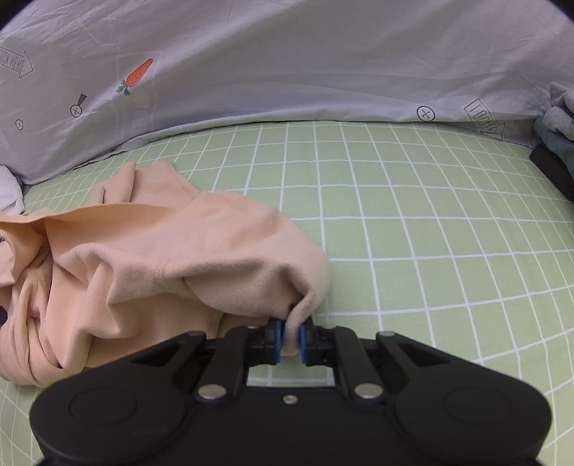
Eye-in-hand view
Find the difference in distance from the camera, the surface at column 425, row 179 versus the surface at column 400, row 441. 22.8 cm
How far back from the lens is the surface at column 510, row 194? 24.7 cm
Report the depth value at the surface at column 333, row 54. 29.8 cm
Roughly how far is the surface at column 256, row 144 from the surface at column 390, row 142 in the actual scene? 17.7 cm
